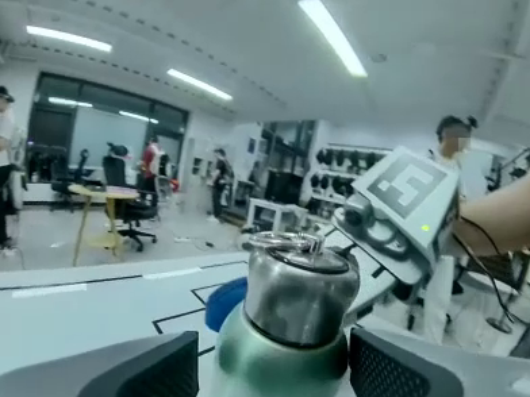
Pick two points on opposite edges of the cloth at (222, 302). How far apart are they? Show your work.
Actual size ~ 5.1 cm
Opposite edges: (206, 325), (241, 277)
Apparent size = sqrt((241 - 206)**2 + (325 - 277)**2) = 59 px
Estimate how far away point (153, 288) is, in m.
0.262
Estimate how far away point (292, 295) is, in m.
0.065
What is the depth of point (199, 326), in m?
0.219
